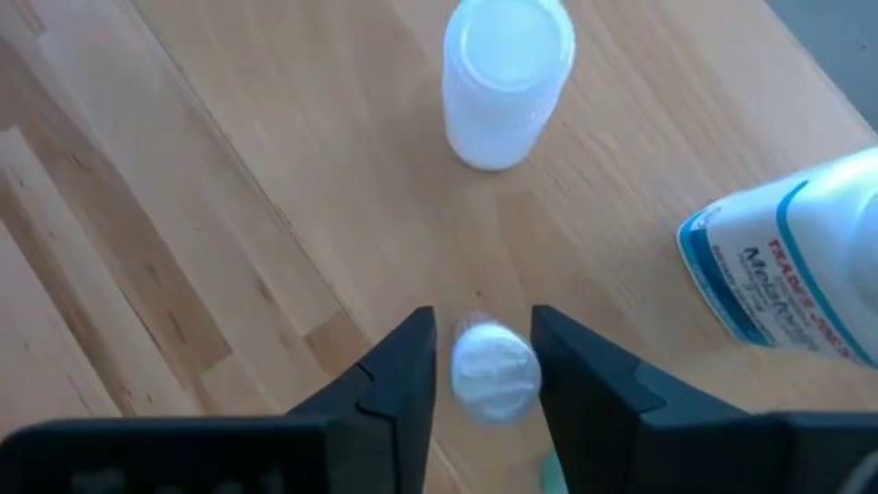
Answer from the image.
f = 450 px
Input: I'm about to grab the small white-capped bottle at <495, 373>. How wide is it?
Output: It's about 17 mm across.
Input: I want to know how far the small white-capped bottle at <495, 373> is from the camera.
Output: Around 86 mm.
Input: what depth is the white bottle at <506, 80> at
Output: 105 mm from the camera.
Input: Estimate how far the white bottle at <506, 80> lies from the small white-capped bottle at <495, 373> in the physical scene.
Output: That's roughly 67 mm.
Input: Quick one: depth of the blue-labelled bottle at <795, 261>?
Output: Looks like 106 mm.
